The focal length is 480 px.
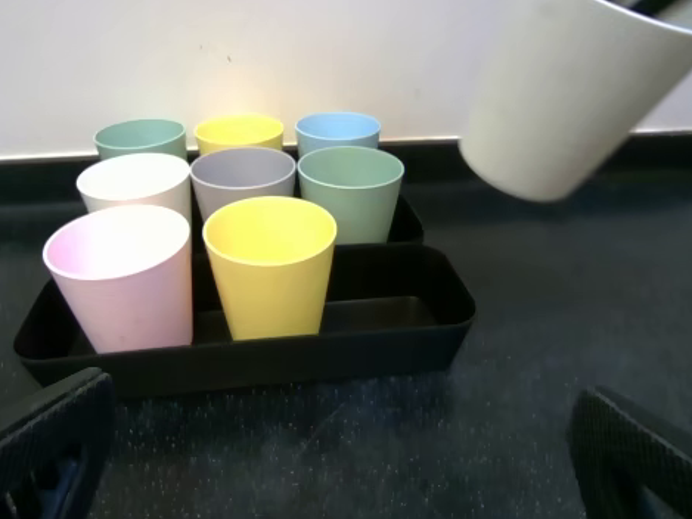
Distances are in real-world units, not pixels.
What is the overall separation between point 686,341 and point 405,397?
0.670 ft

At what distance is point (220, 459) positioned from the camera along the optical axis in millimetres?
241

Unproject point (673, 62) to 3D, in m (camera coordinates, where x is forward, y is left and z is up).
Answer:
(0.175, -0.115, 0.070)

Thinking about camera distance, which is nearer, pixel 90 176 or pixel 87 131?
pixel 90 176

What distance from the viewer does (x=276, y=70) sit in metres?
0.438

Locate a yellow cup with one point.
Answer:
[272,260]

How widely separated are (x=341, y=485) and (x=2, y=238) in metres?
0.375

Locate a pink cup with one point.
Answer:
(120, 274)

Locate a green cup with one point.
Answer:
(350, 186)

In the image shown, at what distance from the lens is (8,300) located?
33.9 centimetres

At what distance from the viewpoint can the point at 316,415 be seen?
26.8cm

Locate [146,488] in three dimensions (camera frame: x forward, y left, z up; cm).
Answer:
(22.6, 9.7, -11.2)

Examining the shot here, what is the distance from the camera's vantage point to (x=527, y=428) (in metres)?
0.269

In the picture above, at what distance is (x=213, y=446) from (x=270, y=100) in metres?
0.322

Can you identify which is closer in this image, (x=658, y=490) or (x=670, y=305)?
(x=658, y=490)

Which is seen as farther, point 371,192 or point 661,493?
point 371,192

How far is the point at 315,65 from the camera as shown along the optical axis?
0.443m

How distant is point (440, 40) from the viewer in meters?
0.454

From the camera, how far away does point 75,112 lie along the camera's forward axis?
42.6 cm

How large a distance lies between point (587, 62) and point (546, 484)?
0.194 m
